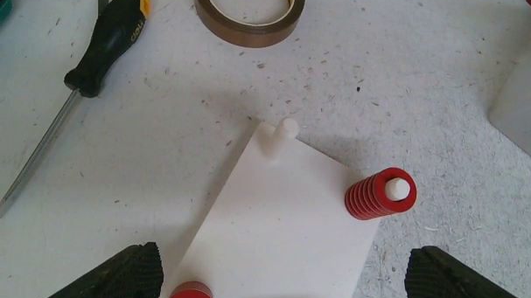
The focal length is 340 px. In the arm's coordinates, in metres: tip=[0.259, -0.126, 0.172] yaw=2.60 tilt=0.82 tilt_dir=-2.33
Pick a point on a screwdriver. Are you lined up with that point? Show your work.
Screwdriver: pixel (119, 25)
Where the gripper would land if it went straight down: (238, 268)
Offset right in the picture: about -0.101 m
Offset up in the picture: about 0.173 m
Picture right, in the arm's axes = (cos(yaw), sin(yaw)) = (cos(2.60), sin(2.60)) = (-0.857, 0.516)
Picture up, in the arm's axes = (-sin(yaw), cos(yaw)) = (-0.516, -0.857)
Move = offset right * picture right + offset up * picture up = -0.101 * (-0.857, 0.516) + 0.173 * (-0.516, -0.857) = (-0.003, -0.200) m
Target = tip + move = (0.259, -0.126) + (-0.003, -0.200) = (0.256, -0.326) m
Length of the move = sqrt((-0.003)^2 + (-0.200)^2) = 0.200 m
Lined up (within 0.02 m)? 0.200 >= 0.02, so no
